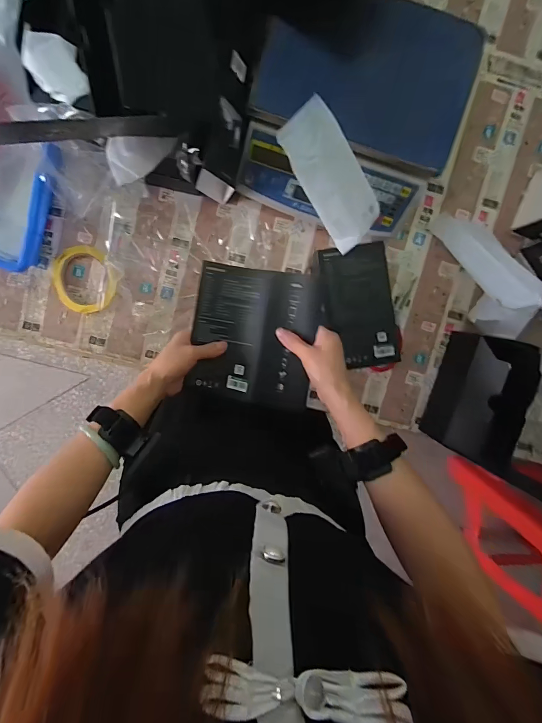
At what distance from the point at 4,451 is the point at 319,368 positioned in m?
1.560

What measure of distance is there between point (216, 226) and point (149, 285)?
0.480 ft

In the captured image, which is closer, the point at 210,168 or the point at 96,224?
the point at 210,168

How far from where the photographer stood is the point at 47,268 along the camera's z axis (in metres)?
0.542

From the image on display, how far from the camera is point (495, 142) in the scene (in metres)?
0.597

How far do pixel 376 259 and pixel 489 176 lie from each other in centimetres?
28.3

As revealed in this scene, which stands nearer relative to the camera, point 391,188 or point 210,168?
point 210,168

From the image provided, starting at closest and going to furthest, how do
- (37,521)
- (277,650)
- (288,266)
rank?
(277,650), (37,521), (288,266)

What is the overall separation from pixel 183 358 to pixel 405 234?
1.399 ft

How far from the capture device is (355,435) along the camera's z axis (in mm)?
427

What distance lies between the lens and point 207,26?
35.2cm

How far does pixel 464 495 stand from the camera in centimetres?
148.4

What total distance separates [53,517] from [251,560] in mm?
245

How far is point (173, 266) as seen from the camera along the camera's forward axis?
563 mm

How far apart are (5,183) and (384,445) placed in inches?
25.30

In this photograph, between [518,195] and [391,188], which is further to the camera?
[518,195]

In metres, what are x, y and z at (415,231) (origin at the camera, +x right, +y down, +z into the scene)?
(0.238, -0.227, 0.611)

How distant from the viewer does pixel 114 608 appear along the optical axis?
6.58 inches

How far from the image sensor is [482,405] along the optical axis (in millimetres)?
578

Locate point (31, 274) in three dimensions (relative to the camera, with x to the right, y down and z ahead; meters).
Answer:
(-0.396, -0.149, 0.540)

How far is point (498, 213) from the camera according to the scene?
0.627 meters

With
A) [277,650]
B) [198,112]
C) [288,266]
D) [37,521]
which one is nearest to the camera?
[277,650]

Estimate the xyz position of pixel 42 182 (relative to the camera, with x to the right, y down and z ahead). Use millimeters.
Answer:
(-326, -259, 454)
